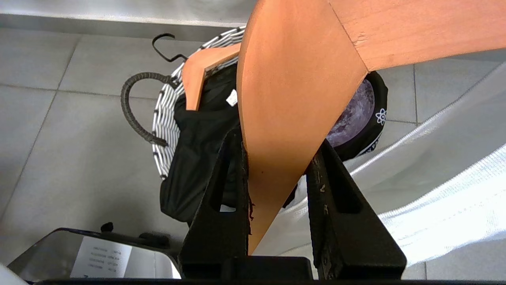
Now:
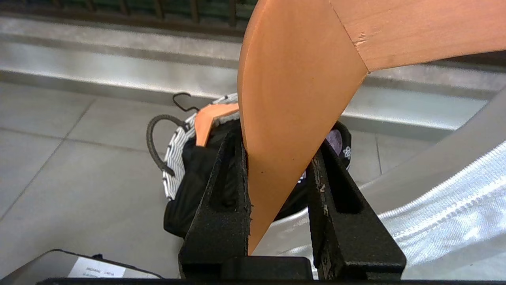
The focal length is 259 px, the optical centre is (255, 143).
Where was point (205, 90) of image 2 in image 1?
[201, 15]
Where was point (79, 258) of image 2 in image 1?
[84, 237]
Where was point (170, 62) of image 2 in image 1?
out of view
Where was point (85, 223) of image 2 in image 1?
[97, 180]
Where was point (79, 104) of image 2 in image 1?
[64, 47]
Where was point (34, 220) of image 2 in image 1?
[49, 180]
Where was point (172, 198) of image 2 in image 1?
[166, 176]
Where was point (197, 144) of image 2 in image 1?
[188, 107]
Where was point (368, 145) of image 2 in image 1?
[405, 73]
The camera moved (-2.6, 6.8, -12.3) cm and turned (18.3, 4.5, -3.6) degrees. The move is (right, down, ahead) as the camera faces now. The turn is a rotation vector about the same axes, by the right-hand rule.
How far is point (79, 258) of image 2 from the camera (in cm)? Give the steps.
In image 1: (84, 237)
Lens distortion: small
Corrected for the turn = (84, 237) rotated by (-18.3, -4.5, 3.6) degrees = (4, 342)
Disparity in y = 342 - 258 = 84 px
Pixels from centre = 342 - 143 = 199 px
Depth = (focal length · move down - pixels from centre · move ahead) / disparity = (259 · 6.8 - 199 · (-12.3)) / 84 = (1761.2 - (-2447.7)) / 84 = 4208.9 / 84 = 50.1 cm
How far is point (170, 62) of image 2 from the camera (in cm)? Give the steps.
In image 1: out of view, so can't triangulate
Depth by eye ≈ 92.1 cm
